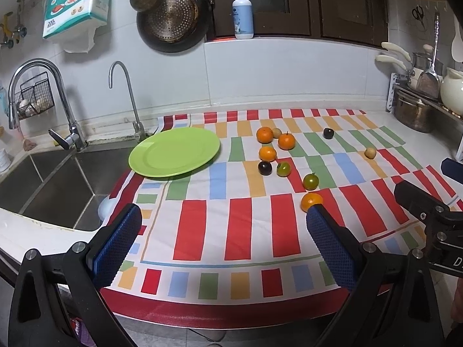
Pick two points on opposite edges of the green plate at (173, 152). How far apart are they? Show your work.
Actual size ≈ 21.9 cm
Opposite edges: (129, 164), (219, 139)
Apparent size = √((219 − 129)² + (164 − 139)²) = 93 px
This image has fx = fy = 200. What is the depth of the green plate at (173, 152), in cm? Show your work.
Depth = focal length × actual size ÷ apparent size = 200 × 21.9 ÷ 93 = 47.1 cm
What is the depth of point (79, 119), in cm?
65.2
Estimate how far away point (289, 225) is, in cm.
26.5
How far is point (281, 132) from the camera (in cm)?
49.0
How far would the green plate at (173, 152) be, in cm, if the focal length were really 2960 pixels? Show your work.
Depth = focal length × actual size ÷ apparent size = 2960 × 21.9 ÷ 93 = 697.0 cm
